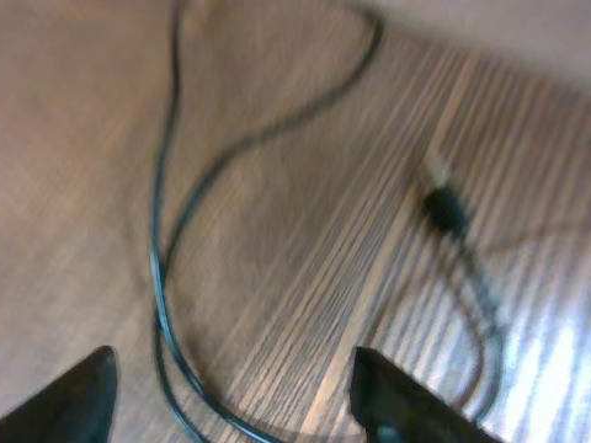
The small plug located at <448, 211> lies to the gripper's right.
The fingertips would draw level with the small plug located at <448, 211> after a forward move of 0.07 meters.
